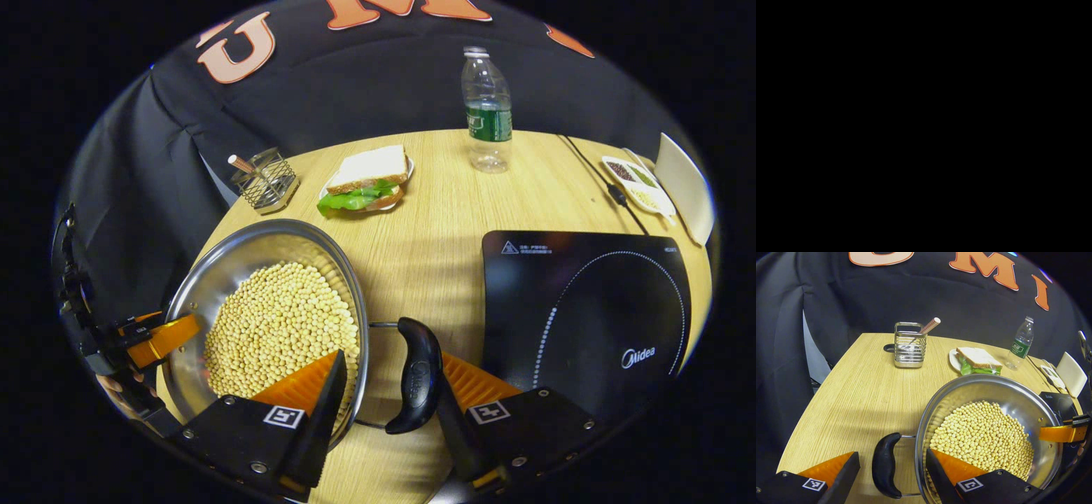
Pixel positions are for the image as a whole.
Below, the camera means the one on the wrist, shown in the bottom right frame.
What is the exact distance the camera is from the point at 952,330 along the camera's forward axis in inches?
24.68

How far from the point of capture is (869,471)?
0.448 feet

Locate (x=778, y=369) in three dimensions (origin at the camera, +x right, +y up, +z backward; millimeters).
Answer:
(-532, 52, -303)

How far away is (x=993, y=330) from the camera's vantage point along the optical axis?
0.613m

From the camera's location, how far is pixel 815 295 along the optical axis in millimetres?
368

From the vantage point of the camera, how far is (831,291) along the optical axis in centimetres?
42.2

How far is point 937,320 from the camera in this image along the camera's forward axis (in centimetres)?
25.8

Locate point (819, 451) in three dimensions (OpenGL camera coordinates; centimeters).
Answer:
(-14.7, -12.6, -13.3)

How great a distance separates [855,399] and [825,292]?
60.5cm

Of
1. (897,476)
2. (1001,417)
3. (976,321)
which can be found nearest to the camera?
(897,476)

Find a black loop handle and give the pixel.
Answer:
(884, 466)

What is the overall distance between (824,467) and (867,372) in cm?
26.7

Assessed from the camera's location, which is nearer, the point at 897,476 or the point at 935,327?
the point at 897,476

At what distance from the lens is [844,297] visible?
1.541 feet

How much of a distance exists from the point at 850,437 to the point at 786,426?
1.700 feet

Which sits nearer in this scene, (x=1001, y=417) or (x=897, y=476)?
(x=897, y=476)

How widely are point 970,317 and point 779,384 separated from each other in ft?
2.922

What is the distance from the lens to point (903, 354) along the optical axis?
332 millimetres
